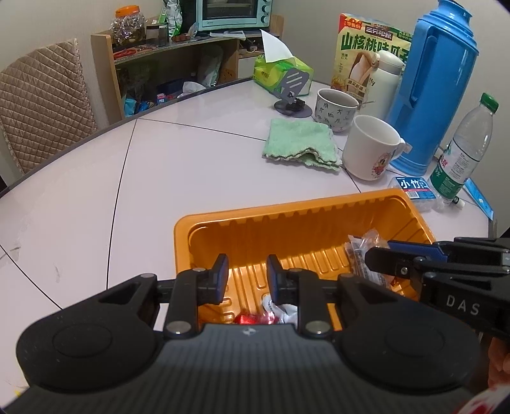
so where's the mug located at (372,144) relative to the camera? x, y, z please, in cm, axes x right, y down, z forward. (17.6, -8.1, 30.0)
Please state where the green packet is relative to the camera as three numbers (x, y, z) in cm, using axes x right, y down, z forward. (4.7, -31.3, 53.0)
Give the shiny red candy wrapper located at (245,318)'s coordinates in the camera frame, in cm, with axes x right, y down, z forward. (-0.4, 10.6, 19.6)
